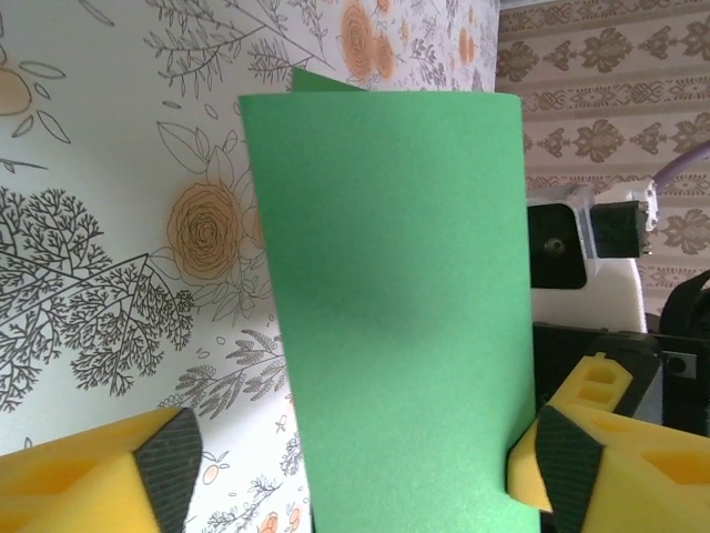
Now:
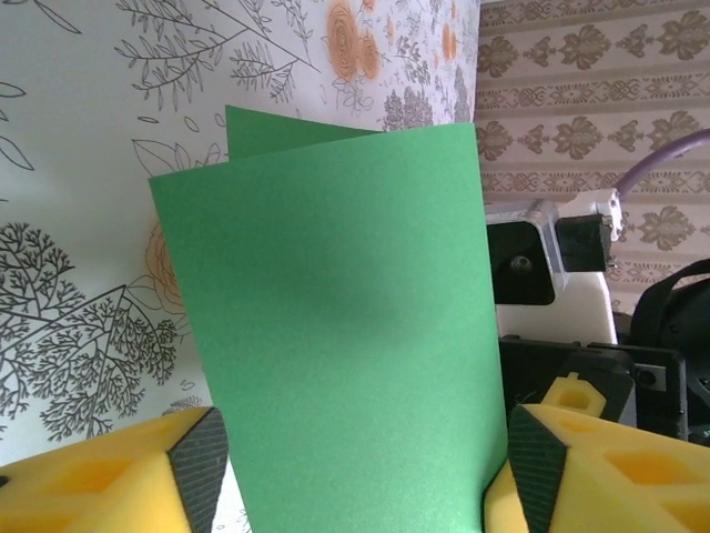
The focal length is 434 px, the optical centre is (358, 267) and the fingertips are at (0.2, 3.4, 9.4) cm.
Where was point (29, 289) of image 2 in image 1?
[64, 249]
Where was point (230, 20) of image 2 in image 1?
[248, 17]
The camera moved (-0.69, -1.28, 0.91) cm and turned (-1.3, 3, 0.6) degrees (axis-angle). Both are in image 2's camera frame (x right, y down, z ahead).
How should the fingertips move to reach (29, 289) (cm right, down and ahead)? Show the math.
Same point in image 1: (64, 249)
Lens distortion: small
Corrected for the turn = (64, 249) rotated by (1.3, -3, -0.6) degrees = (29, 242)
Shift in y = 242 - 289 = -47 px
Pixels from centre = 242 - 267 = -25 px
Depth = (focal length · move down - pixels from centre · move ahead) / shift = (434 · (-1.28) - (-25) · 0.91) / (-47) = (-555.52 - (-22.75)) / (-47) = -532.77 / (-47) = 11.3 cm
Right of the camera = (x - centre x) · depth / focal length = (29 - 358) · 11.3 / 434 = -8.6 cm
Down from the camera = (y - centre y) · depth / focal length = (289 - 267) · 11.3 / 434 = 0.6 cm
Offset = (right, down, depth) - fingertips = (-8.6, 0.6, 11.3) - (0.2, 3.4, 9.4) = (-8.8, -2.8, 1.9) cm
Is that point where the fingertips would close? no
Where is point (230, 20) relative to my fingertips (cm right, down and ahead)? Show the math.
Same point in image 1: (248, 17)
Lens distortion: small
Corrected for the turn = (248, 17) rotated by (1.3, -3, -0.6) degrees = (219, 1)
Shift in y = 1 - 20 = -19 px
Pixels from centre = 1 - 267 = -266 px
Depth = (focal length · move down - pixels from centre · move ahead) / shift = (434 · (-1.28) - (-266) · 0.91) / (-19) = (-555.52 - (-242.06)) / (-19) = -313.46 / (-19) = 16.5 cm
Right of the camera ≈ -5.0 cm
Down from the camera ≈ -9.5 cm
Offset = (right, down, depth) - fingertips = (-5.0, -9.5, 16.5) - (0.2, 3.4, 9.4) = (-5.2, -12.9, 7.1) cm
Is that point where the fingertips would close? no
